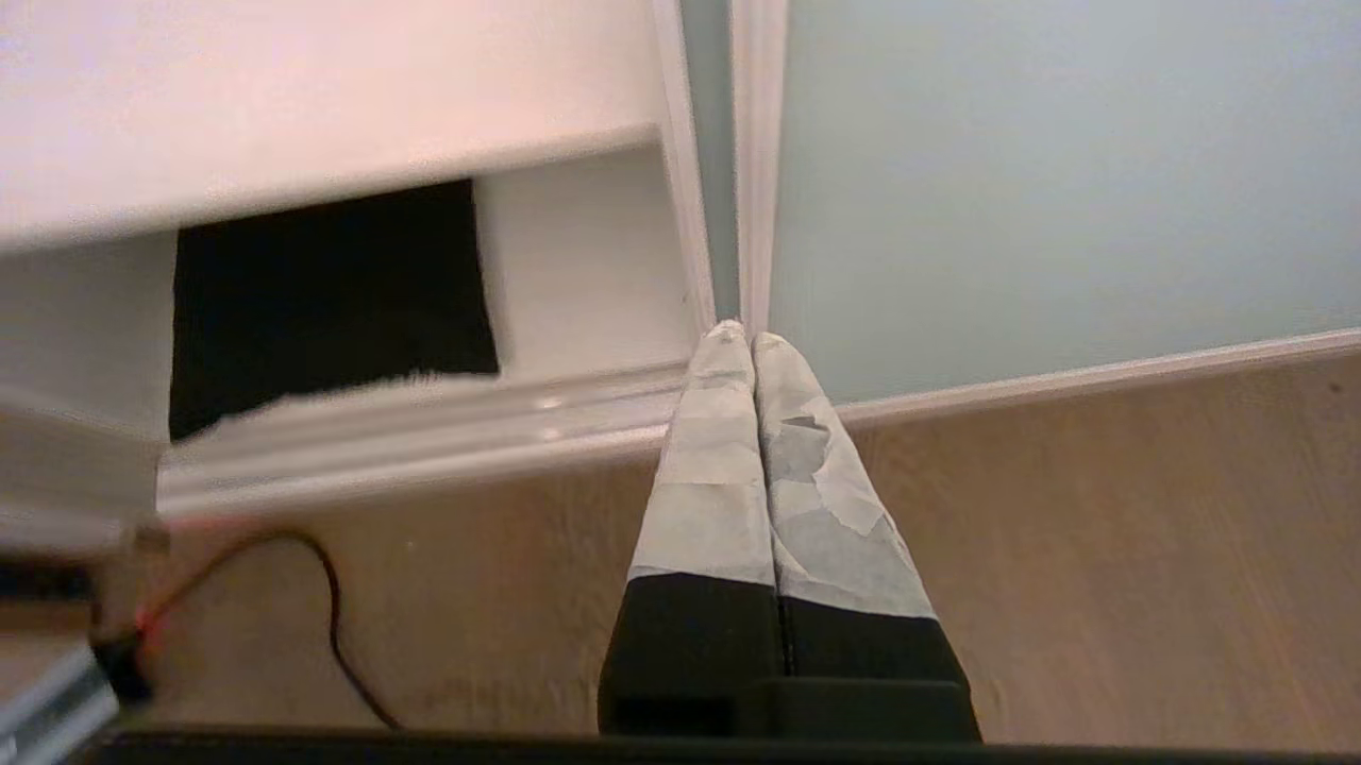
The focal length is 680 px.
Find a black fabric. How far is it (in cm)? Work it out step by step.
Pixel: (328, 290)
Endpoints: (174, 334), (481, 280)
Size in the image = √((481 − 174)² + (334 − 280)²) = 312 px
True size ≈ 40.7 cm
Distance from the camera = focal length × true size / size in the image = 680 × 40.7 / 312 = 88.7 cm
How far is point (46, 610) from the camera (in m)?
0.854
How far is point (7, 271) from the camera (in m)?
0.720
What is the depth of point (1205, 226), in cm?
57.7
